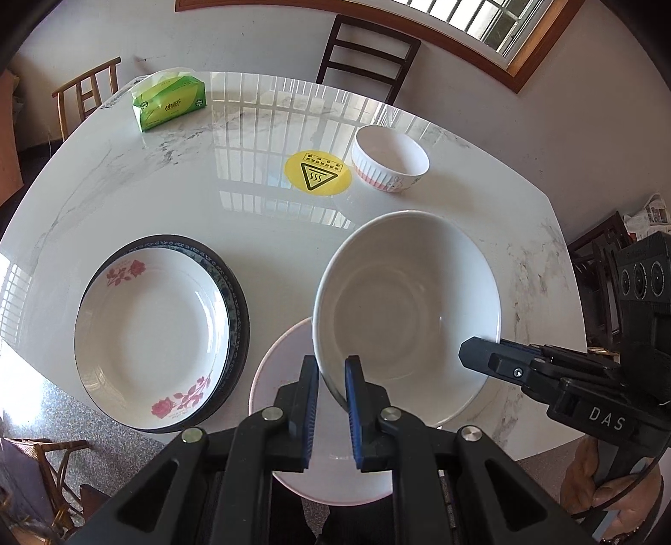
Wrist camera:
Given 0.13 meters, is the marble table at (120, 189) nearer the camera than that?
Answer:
no
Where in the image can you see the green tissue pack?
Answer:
(170, 103)
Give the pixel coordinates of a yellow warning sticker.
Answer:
(317, 178)
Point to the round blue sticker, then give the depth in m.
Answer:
not visible
